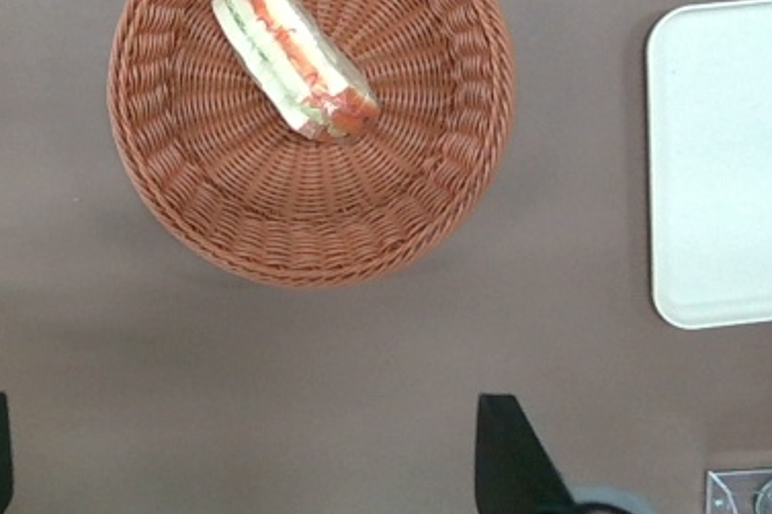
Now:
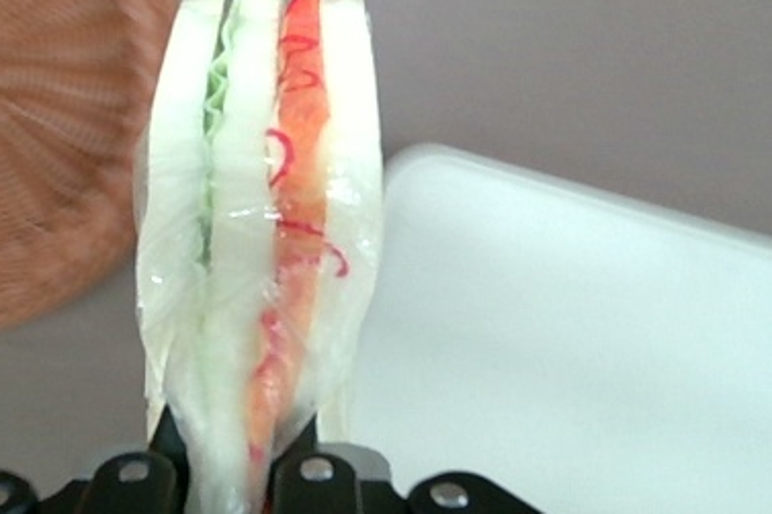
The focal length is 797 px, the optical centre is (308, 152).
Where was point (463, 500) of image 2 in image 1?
on the gripper
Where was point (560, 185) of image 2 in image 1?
out of view
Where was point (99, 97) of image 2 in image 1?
[424, 67]
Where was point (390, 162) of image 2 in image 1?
[646, 34]
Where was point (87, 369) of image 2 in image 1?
[473, 271]
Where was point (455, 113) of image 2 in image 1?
out of view
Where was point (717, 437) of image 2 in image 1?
out of view
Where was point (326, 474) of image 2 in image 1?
on the gripper
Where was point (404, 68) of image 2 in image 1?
out of view
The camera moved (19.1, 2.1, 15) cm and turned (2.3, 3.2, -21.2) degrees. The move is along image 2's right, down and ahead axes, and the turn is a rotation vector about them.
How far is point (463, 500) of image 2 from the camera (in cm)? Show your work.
Match in image 1: it moves with the camera, so can't triangulate
Depth by eye ≈ 10.6 cm
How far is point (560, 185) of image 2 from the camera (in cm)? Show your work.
Match in image 1: out of view, so can't triangulate
Depth by eye ≈ 48.6 cm
